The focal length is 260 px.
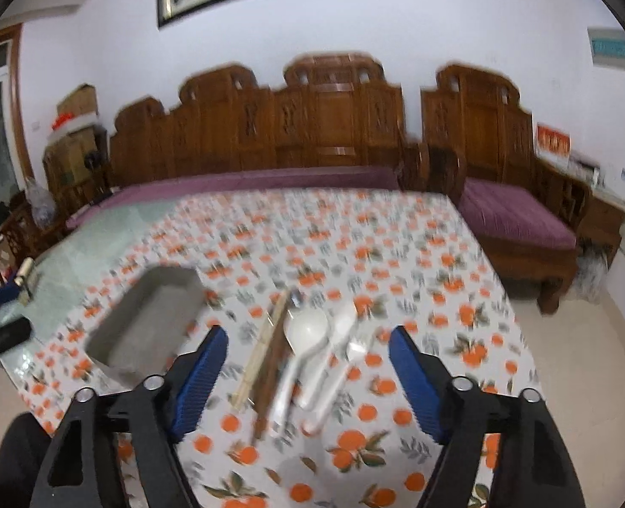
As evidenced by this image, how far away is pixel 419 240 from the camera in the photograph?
1.685ft

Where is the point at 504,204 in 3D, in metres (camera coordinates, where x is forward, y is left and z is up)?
(0.858, -0.788, 0.209)

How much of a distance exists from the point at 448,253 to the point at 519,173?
116.5cm

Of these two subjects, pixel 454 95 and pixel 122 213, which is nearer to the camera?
pixel 122 213

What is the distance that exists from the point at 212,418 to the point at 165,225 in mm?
582

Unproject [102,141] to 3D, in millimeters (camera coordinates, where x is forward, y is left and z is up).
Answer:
(1528, 1747, 965)

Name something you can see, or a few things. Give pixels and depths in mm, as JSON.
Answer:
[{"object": "spoon", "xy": [305, 332], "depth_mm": 331}, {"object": "wooden bench", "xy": [267, 129], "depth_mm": 1317}, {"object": "chopsticks", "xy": [258, 354], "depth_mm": 314}, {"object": "cloth", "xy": [352, 445], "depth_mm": 211}, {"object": "tin", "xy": [148, 325], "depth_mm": 352}, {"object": "white fork", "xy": [352, 359], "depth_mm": 299}]

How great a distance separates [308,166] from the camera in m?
1.344

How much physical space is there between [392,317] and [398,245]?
0.636 feet

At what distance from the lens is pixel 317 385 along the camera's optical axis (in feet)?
0.889

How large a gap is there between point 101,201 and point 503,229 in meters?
2.272

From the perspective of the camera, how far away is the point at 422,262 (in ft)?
1.483

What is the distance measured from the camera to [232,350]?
320mm

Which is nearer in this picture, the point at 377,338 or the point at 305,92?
the point at 377,338

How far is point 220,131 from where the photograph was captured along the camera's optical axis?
1.364 meters

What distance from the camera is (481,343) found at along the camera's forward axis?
29.2 cm

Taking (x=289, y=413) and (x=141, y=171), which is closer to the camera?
(x=289, y=413)

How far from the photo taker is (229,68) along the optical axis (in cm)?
119.4
